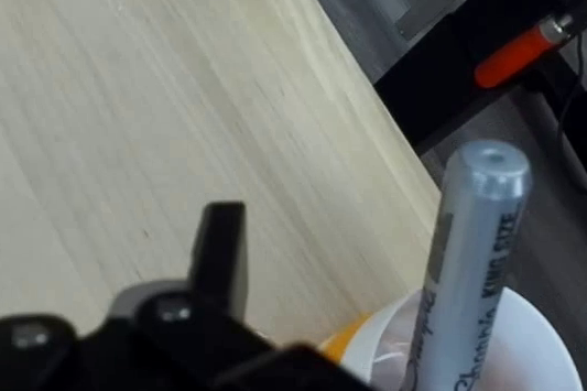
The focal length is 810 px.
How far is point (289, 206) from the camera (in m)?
0.32
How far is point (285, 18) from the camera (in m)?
0.35
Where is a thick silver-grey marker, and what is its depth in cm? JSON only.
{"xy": [489, 166], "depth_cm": 19.0}
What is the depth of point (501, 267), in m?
0.20
